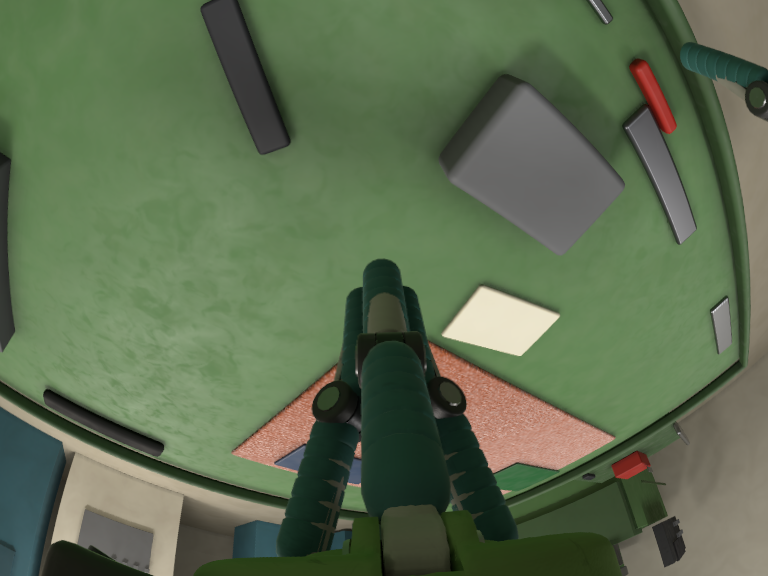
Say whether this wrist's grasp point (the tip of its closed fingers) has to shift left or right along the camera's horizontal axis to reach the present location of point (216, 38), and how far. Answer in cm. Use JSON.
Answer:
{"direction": "left", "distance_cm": 12.5}

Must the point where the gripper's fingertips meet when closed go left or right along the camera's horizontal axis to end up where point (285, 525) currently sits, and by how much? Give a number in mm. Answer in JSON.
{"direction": "left", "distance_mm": 24}

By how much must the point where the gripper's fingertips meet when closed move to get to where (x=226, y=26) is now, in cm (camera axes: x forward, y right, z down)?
(7.2, -11.6, -20.0)

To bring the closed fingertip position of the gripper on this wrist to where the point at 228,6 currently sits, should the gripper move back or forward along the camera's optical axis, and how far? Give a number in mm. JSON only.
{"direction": "forward", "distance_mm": 62}

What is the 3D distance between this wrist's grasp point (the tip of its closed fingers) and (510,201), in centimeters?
19.6

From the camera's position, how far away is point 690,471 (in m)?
3.018

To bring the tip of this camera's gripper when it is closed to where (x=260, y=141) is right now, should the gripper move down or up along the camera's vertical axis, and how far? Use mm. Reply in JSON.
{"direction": "up", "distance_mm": 126}

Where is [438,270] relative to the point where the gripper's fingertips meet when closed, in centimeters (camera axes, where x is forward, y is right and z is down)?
(25.5, 5.9, -2.6)

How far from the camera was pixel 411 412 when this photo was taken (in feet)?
0.193

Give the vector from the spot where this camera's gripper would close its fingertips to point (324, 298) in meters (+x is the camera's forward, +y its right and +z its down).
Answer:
(0.269, -0.066, 0.005)

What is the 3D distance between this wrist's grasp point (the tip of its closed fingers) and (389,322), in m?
0.035

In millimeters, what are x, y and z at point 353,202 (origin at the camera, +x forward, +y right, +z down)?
(326, -28, -78)

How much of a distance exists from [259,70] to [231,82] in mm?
24

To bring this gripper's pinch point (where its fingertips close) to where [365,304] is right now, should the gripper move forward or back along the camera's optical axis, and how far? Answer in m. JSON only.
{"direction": "back", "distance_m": 0.018}

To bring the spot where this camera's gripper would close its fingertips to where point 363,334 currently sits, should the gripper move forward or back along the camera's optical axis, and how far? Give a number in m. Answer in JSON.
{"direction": "back", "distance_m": 0.042}

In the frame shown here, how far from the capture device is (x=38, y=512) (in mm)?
1993

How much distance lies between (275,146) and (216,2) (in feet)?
0.428

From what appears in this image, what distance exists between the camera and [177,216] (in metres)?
0.315

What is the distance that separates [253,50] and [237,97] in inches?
1.57

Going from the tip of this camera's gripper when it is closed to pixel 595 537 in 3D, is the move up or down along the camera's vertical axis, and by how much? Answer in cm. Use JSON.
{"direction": "down", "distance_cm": 3.0}
